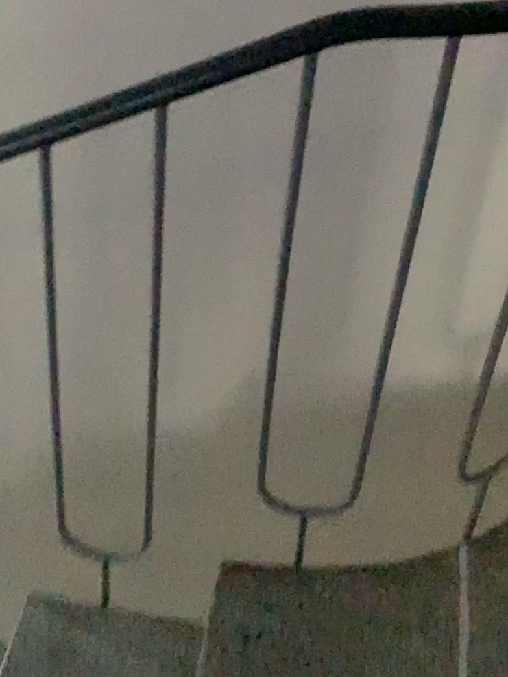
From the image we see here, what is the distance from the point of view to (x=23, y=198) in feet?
5.88

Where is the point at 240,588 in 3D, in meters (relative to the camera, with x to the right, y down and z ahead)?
(-0.02, 0.37, 1.67)

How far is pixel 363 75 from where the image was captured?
166 centimetres

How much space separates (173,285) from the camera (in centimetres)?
193

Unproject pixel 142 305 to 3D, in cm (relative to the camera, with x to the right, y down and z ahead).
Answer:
(-20, -6, 196)

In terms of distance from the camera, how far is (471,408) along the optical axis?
1.62 meters

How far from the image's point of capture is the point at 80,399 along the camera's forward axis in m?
2.12

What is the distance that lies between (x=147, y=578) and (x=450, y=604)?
1.02 metres

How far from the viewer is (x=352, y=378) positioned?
208cm

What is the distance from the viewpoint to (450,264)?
1905mm

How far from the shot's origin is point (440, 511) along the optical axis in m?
2.35

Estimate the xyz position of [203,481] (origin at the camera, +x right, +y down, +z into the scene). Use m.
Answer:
(-0.10, 0.29, 2.30)

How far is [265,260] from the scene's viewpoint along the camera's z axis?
1887 mm
